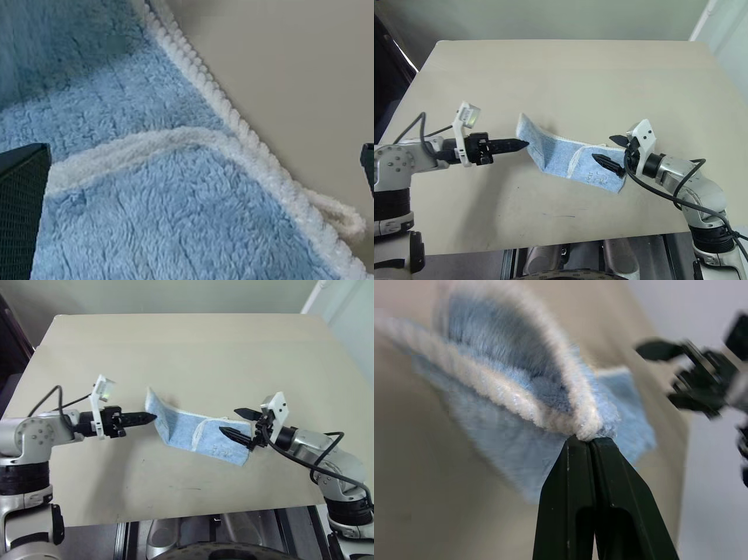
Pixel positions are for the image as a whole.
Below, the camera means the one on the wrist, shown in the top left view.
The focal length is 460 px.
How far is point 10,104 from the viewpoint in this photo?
0.645 feet

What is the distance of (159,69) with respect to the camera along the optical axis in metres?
0.201

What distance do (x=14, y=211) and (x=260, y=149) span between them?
10.1 centimetres

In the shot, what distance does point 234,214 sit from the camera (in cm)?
14.5

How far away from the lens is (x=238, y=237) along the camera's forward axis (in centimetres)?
13.9

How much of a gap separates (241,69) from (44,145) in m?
0.117

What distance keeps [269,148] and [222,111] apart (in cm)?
2.5

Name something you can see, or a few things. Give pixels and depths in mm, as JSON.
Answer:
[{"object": "small white loop tag", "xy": [339, 213], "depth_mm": 143}]

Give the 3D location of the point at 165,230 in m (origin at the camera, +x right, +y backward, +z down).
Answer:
(-0.007, -0.143, 0.027)

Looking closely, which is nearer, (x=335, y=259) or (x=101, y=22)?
(x=335, y=259)

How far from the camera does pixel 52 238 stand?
0.145m

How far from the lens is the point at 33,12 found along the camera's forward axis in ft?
0.616

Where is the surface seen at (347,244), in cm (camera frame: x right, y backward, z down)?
(4.6, -13.9, 3.0)

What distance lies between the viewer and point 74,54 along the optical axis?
20.3 centimetres

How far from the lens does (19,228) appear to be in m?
0.081

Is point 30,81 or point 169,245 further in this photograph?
point 30,81

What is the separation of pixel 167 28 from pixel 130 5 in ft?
0.067
